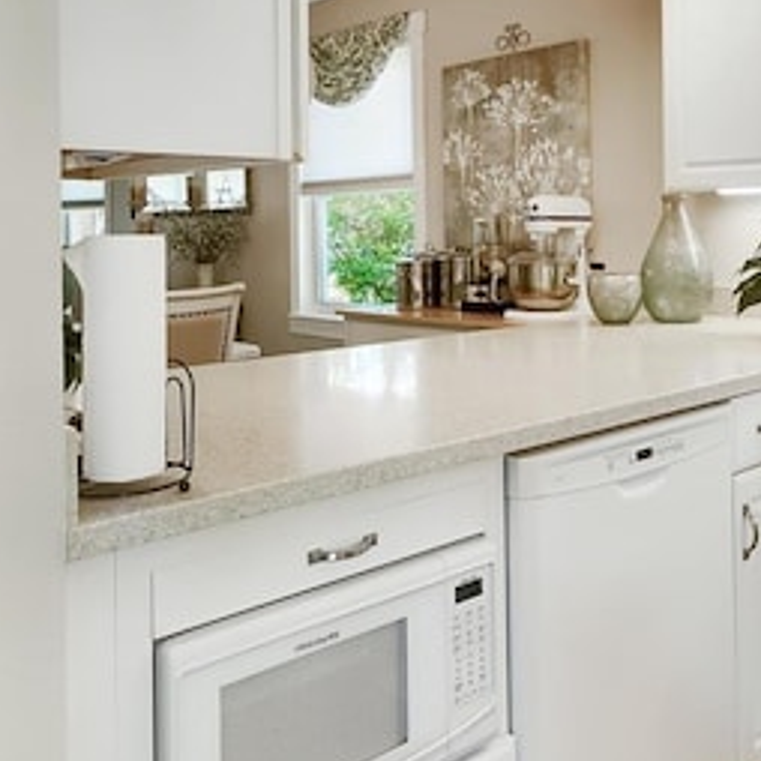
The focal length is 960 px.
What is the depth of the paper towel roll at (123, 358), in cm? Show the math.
Edge pixels: (115, 234), (124, 485)
Physical size ≈ 27.3 cm
Size in pixels = sqrt((124 - 115)^2 + (485 - 234)^2) = 251 px
Depth = focal length * physical size / size in pixels = 960 * 27.3 / 251 = 104.4 cm
